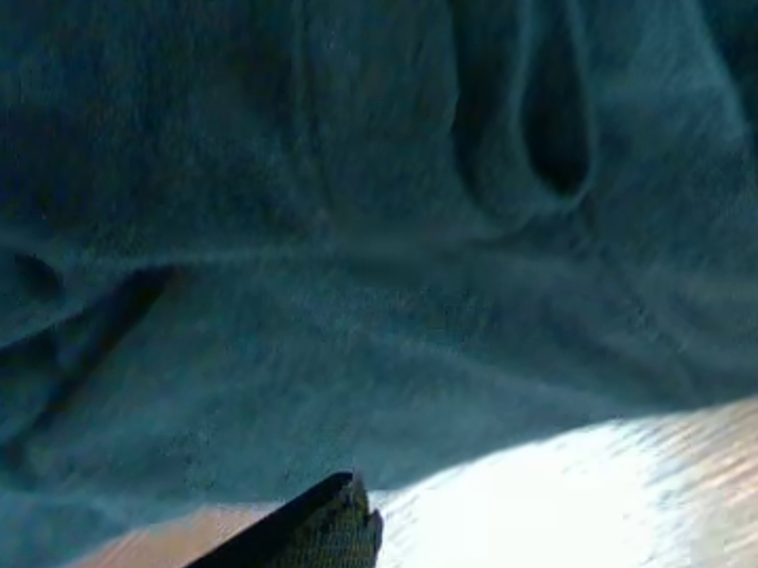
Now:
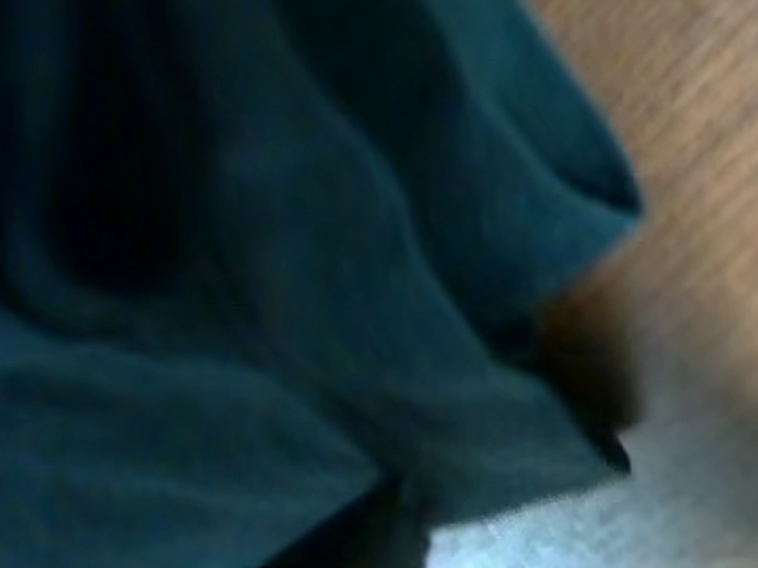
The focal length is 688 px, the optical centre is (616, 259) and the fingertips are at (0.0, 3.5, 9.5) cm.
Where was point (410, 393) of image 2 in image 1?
[701, 295]
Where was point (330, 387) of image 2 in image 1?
[633, 287]
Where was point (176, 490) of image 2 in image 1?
[454, 361]
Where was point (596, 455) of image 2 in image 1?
out of view
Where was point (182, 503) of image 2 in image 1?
[454, 368]
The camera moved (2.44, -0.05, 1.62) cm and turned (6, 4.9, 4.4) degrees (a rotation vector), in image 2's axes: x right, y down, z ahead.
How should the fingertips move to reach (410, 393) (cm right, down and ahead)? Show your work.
In image 1: (701, 295)
Lens distortion: small
Without the rotation = (701, 295) rotated by (-6, -4.9, -4.4) degrees = (648, 363)
Disparity in x = 648 − 410 = 238 px
Pixels from centre = 648 − 616 = 32 px
Depth = (focal length × move right − pixels from centre × move ahead) / disparity = (688 × 2.44 − 32 × 1.62) / 238 = (1678.72 − 51.84) / 238 = 1626.88 / 238 = 6.8 cm
Right of the camera = (x − centre x) × depth / focal length = (410 − 616) × 6.8 / 688 = -2.0 cm
Down from the camera = (y − centre y) × depth / focal length = (393 − 259) × 6.8 / 688 = 1.3 cm
From the fingertips = (right, down, depth) − fingertips = (-2.0, 1.3, 6.8) − (0.0, 3.5, 9.5) = (-2.0, -2.2, -2.7) cm
Between the fingers? no
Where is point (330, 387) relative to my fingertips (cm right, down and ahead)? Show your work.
In image 1: (633, 287)
Lens distortion: small
Without the rotation = (633, 287) rotated by (-6, -4.9, -4.4) degrees = (579, 361)
Disparity in x = 579 − 330 = 249 px
Pixels from centre = 579 − 616 = -37 px
Depth = (focal length × move right − pixels from centre × move ahead) / disparity = (688 × 2.44 − (-37) × 1.62) / 249 = (1678.72 − (-59.94)) / 249 = 1738.66 / 249 = 7.0 cm
Right of the camera = (x − centre x) × depth / focal length = (330 − 616) × 7.0 / 688 = -2.9 cm
Down from the camera = (y − centre y) × depth / focal length = (387 − 259) × 7.0 / 688 = 1.3 cm
From the fingertips = (right, down, depth) − fingertips = (-2.9, 1.3, 7.0) − (0.0, 3.5, 9.5) = (-2.9, -2.2, -2.5) cm
Between the fingers? no
